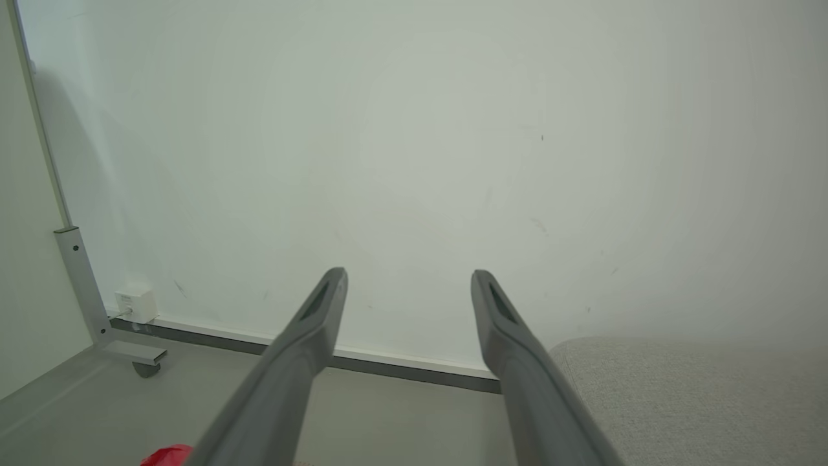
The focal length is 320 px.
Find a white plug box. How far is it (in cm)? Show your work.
Pixel: (136, 299)
Edges: (118, 308), (155, 303)
Span in pixels = sqrt((155 - 118)^2 + (308 - 303)^2) = 37 px
Physical span ≈ 9.8 cm
Distance = focal length * physical span / span in pixels = 320 * 9.8 / 37 = 84.8 cm
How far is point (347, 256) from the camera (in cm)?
73.2
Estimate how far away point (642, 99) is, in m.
0.524
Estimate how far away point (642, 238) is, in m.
0.601
